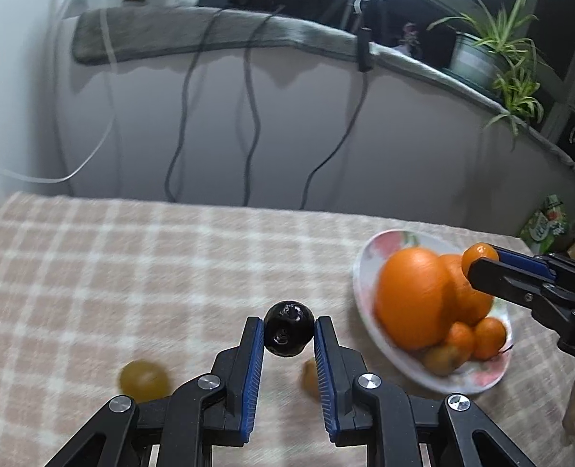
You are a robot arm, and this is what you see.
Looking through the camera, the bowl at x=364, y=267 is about 24.2 cm away.
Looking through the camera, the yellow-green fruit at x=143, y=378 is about 13.9 cm away.
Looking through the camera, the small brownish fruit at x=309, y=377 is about 17.3 cm away.
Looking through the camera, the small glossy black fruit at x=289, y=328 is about 11.6 cm away.
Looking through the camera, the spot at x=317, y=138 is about 46.3 cm away.
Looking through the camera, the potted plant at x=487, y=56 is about 41.5 cm away.
